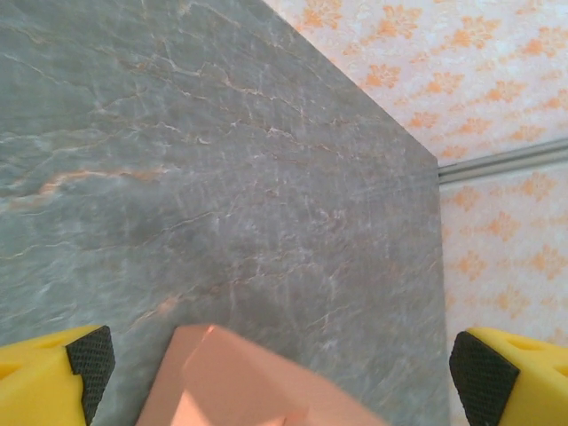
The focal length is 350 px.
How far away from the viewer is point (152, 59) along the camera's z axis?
0.930ft

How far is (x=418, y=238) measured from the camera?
603mm

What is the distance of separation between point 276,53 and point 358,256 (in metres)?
0.27

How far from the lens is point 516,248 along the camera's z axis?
0.64 m

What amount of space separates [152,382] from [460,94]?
55.9 cm

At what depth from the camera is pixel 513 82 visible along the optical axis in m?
0.50

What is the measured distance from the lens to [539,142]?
63.8 centimetres

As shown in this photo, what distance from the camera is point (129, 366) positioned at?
0.24 meters

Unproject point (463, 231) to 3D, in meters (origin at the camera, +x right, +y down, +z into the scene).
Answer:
(0.382, 0.036, 0.720)

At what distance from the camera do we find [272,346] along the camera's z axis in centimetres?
33.0

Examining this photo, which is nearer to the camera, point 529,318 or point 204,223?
point 204,223

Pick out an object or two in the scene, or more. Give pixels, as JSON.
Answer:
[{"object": "paper box", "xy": [235, 386]}]

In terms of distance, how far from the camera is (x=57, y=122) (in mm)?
226

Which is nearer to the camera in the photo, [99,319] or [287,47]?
[99,319]

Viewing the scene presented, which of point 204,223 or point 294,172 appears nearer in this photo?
point 204,223

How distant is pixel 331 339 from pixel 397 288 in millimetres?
177

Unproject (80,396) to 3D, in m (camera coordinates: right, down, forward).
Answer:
(-0.046, 0.042, 0.080)

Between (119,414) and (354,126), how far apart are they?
0.43 meters
